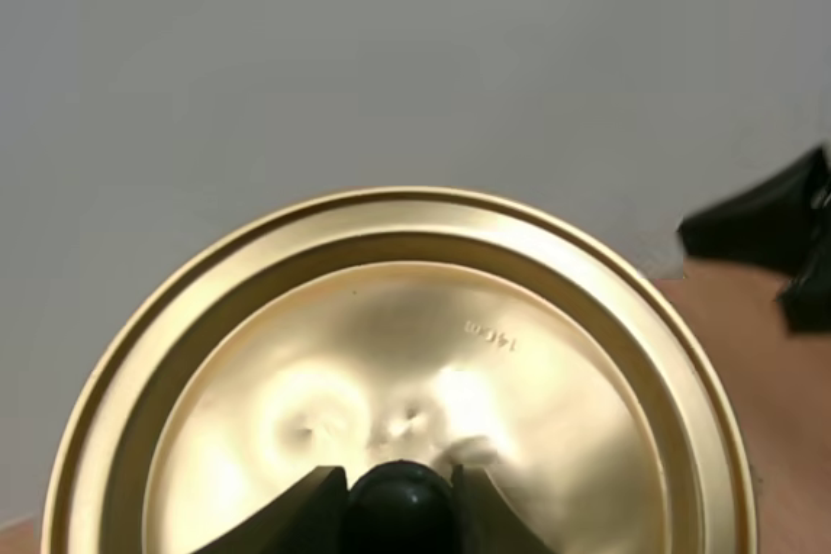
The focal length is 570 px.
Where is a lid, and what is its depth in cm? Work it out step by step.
Position in the image: (437, 327)
Endpoints: (88, 384), (742, 447)
Span in pixels = sqrt((742 - 88)**2 + (447 - 384)**2) = 657 px
Actual span ~ 16.2 cm
Distance from the camera = focal length * actual span / span in pixels = 570 * 16.2 / 657 = 14.1 cm
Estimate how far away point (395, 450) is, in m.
0.14
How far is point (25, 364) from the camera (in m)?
0.34
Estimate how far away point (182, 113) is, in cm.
28.1
